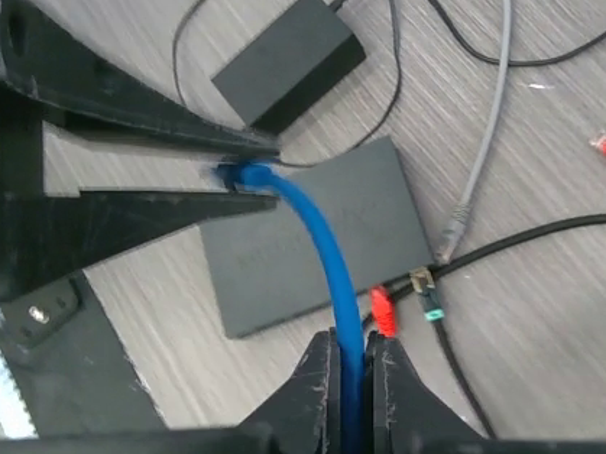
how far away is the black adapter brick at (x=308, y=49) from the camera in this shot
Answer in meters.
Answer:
0.412 meters
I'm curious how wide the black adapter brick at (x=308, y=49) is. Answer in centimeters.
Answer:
6.3 centimeters
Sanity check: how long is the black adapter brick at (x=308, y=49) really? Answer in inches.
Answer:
4.0 inches
